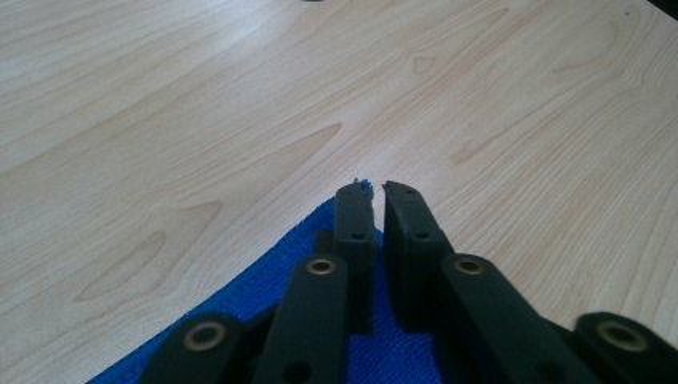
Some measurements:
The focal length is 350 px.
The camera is 14.5 centimetres above the table.
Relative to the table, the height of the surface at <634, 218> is 0.0 centimetres.
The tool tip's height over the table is 4.5 centimetres.
